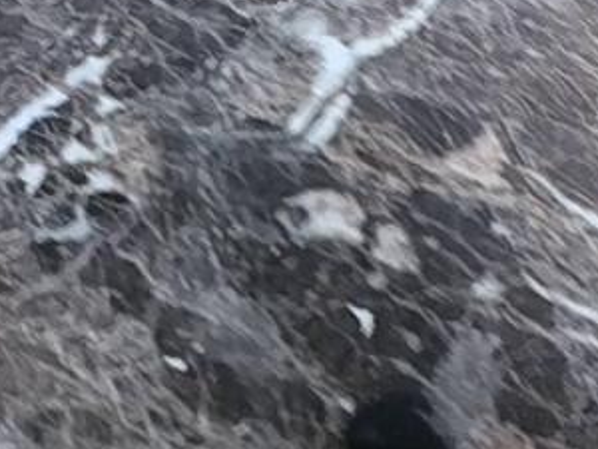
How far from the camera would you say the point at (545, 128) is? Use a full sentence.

The point at (545, 128) appears at a camera distance of 5.8 inches.

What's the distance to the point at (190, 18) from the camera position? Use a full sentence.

In this image, the depth of the point at (190, 18) is roughly 6.3 inches.

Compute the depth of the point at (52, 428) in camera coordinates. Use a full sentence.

Measured from the camera, the point at (52, 428) is 4.5 inches away.

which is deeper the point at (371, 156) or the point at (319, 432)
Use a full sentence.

Between the point at (371, 156) and the point at (319, 432), the greater distance from the camera belongs to the point at (371, 156).

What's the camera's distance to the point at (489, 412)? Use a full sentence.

The camera is separated from the point at (489, 412) by 4.6 inches.

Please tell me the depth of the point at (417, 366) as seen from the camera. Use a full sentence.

In this image, the depth of the point at (417, 366) is roughly 4.8 inches.

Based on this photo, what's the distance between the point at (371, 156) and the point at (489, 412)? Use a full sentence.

The point at (371, 156) and the point at (489, 412) sit about 2.3 inches from each other.

